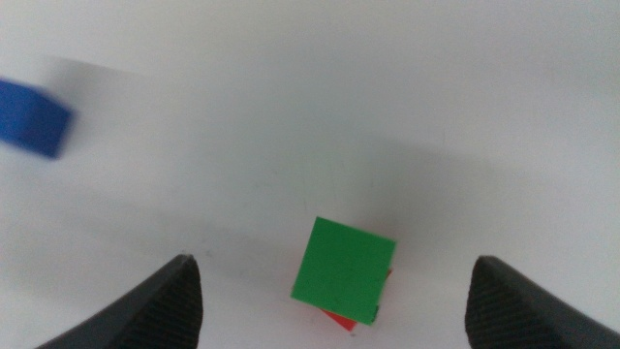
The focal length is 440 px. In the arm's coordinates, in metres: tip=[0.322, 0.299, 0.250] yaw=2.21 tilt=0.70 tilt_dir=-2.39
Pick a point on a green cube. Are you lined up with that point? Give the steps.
Green cube: at (347, 257)
Spot straight below the gripper: (345, 310)
Gap right in the image ≈ 0.002 m
Gap up in the image ≈ 0.030 m
Image right, in the arm's axes = (cos(yaw), sin(yaw)) = (cos(2.21), sin(2.21)) = (-0.597, 0.803)
Image up, in the arm's axes = (-sin(yaw), cos(yaw)) = (-0.803, -0.597)
Move = gap right × image right + gap up × image up = 0.002 × (-0.597, 0.803) + 0.030 × (-0.803, -0.597) = (-0.025, -0.016) m
New position = tip + move = (0.322, 0.299) + (-0.025, -0.016) = (0.297, 0.283) m
Length of the move = √((-0.025)² + (-0.016)²) = 0.030 m
Lined up (within 0.02 m)? 0.030 ≥ 0.02, so no
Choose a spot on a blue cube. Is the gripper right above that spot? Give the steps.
Blue cube: at (35, 119)
Spot straight below the gripper: (345, 310)
Gap right in the image ≈ -0.248 m
Gap up in the image ≈ 0.148 m
Image right, in the arm's axes = (cos(yaw), sin(yaw)) = (cos(2.21), sin(2.21)) = (-0.597, 0.803)
Image up, in the arm's axes = (-sin(yaw), cos(yaw)) = (-0.803, -0.597)
Move = gap right × image right + gap up × image up = -0.248 × (-0.597, 0.803) + 0.148 × (-0.803, -0.597) = (0.029, -0.287) m
New position = tip + move = (0.322, 0.299) + (0.029, -0.287) = (0.351, 0.012) m
Length of the move = √(0.029² + (-0.287)²) = 0.288 m
Lined up (within 0.02 m)? 0.288 ≥ 0.02, so no
